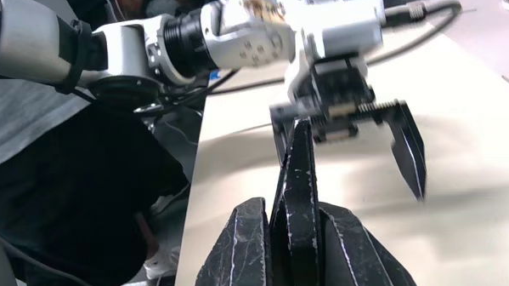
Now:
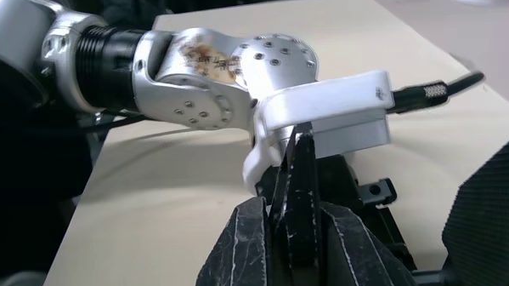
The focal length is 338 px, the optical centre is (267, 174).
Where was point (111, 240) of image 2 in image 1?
hidden
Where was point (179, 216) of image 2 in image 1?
hidden
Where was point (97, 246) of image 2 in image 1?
hidden
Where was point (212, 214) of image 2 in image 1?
hidden
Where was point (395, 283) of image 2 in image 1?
on the gripper
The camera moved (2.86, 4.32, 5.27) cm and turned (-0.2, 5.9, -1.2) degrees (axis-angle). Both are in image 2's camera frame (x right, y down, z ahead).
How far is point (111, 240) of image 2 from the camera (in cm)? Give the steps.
Match in image 1: hidden, so can't triangulate
Depth by eye: about 22.1 cm
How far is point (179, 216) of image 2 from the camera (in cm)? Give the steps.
Match in image 1: hidden, so can't triangulate
Depth by eye: about 23.0 cm
